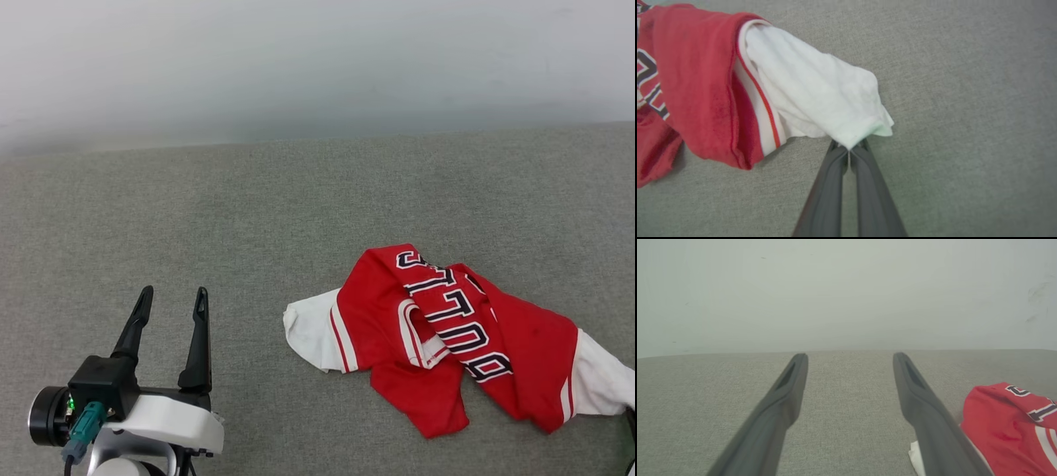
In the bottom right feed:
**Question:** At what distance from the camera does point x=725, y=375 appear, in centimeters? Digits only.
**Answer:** 36.8

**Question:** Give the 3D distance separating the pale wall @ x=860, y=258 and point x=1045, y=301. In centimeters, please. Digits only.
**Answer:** 65.8

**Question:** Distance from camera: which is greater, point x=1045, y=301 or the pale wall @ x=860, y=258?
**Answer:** point x=1045, y=301

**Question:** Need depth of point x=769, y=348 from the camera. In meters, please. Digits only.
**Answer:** 0.652

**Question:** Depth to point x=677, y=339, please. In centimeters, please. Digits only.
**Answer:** 61.4

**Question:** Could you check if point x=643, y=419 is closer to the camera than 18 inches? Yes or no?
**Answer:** yes

